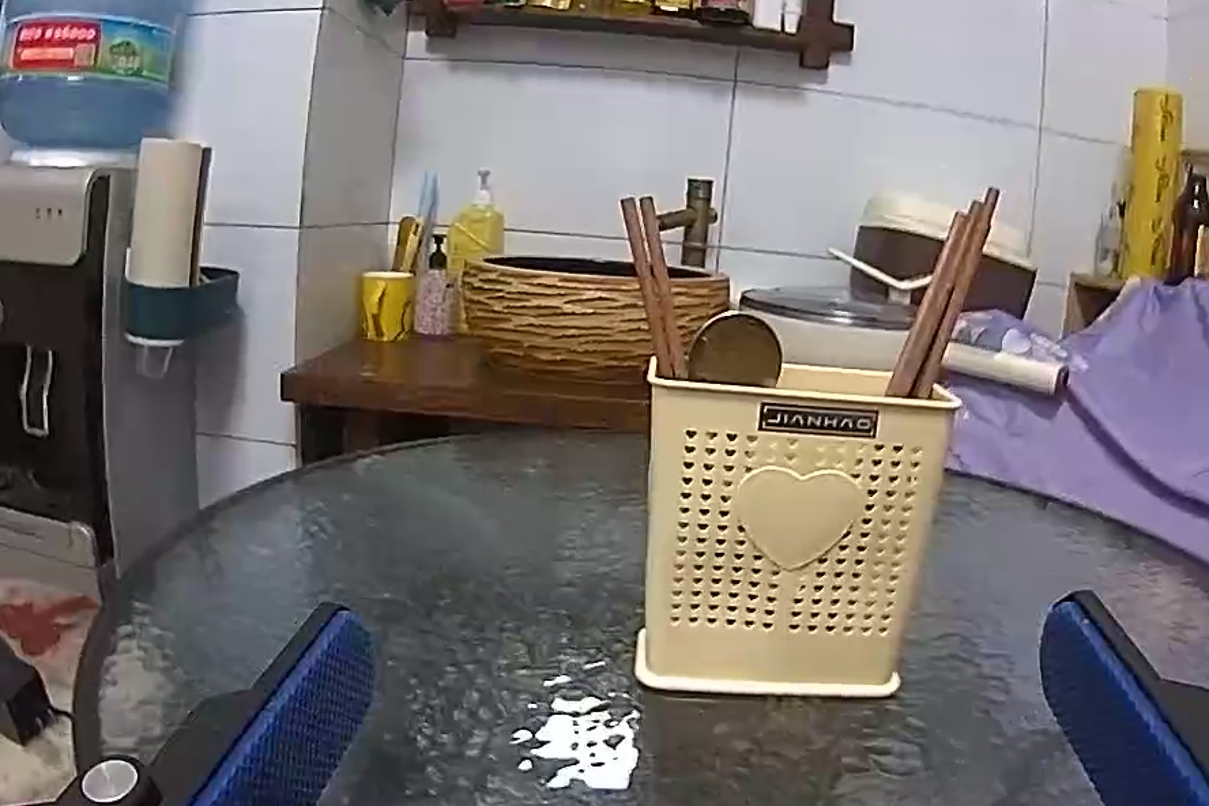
> With x increasing rightward, is the step dx from the cream perforated utensil holder at (x=790, y=538) to the image centre positive?
No.
> Which side edge of the image, right or left, would the cream perforated utensil holder at (x=790, y=538) reach if pushed sideways along the longest route out?
Left.
